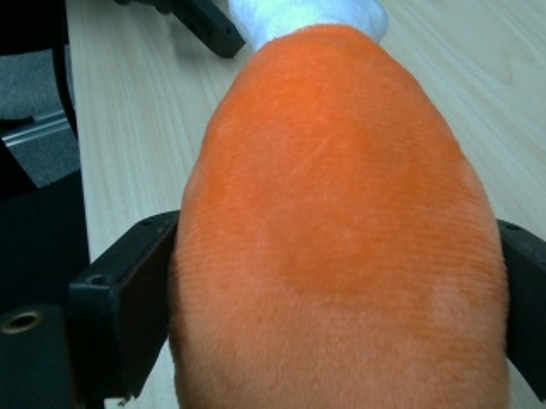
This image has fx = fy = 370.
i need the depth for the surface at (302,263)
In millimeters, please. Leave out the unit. 60
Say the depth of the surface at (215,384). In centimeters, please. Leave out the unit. 6.2
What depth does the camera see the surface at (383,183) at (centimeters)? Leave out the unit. 6.4
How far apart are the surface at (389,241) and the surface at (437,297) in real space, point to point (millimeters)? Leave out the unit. 12
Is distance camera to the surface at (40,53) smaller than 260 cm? Yep.
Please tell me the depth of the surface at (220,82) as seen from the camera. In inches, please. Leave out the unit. 8.9
